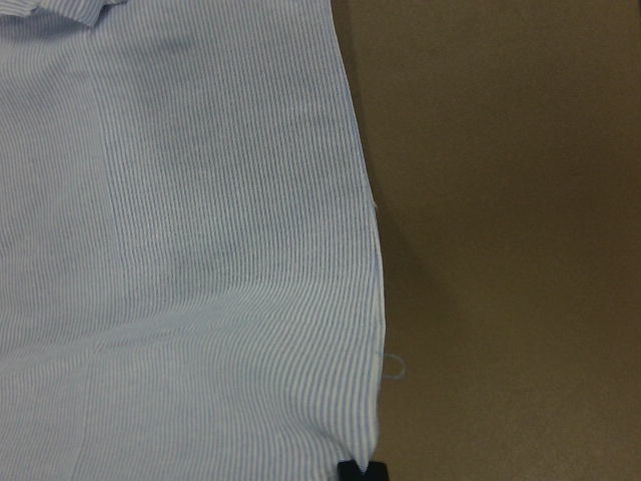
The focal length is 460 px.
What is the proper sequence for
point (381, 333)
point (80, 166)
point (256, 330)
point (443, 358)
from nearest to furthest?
point (381, 333)
point (256, 330)
point (443, 358)
point (80, 166)

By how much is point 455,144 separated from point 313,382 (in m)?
0.144

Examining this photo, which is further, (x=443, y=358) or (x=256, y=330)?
(x=443, y=358)

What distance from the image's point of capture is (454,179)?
246 millimetres

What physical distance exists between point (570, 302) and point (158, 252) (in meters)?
0.223

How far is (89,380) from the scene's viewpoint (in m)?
0.253

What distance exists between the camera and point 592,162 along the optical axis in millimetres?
234

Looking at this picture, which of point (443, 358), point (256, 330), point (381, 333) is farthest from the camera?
point (443, 358)

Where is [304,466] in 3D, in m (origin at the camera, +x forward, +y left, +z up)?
(0.162, 0.006, -0.080)

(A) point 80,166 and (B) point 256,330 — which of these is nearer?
(B) point 256,330

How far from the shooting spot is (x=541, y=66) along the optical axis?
23.7 centimetres

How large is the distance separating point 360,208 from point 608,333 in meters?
0.142

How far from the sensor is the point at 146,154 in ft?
0.866

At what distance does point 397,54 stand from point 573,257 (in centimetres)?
14.0

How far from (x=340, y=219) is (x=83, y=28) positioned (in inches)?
7.35

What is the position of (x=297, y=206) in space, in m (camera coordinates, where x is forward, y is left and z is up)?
(0.254, 0.013, 0.018)

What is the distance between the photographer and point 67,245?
0.275 meters

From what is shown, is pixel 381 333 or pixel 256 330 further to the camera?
pixel 256 330

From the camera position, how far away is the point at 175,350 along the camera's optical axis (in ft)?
0.806

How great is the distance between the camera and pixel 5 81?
0.913 ft

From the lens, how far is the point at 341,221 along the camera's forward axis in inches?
9.93

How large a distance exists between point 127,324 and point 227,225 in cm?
8.2

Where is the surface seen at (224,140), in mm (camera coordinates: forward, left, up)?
(257, 54, 55)
